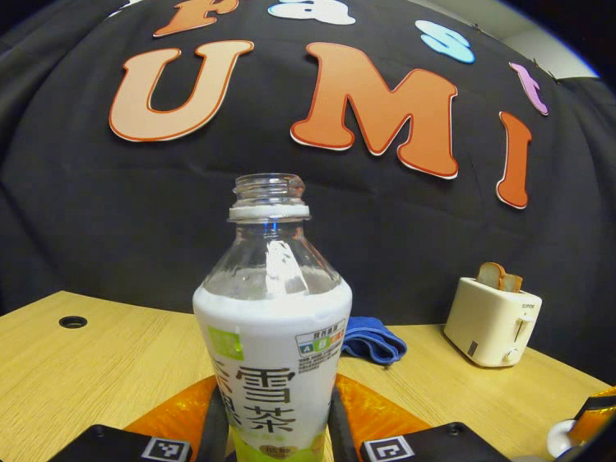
* **the point at (110, 369) distance from lens (cm):** 20.4
* **the point at (363, 438) camera depth (cm):** 6.7
* **the point at (94, 108) distance from viewpoint (cm):** 36.1
* **the point at (266, 399) depth value (cm):** 7.7
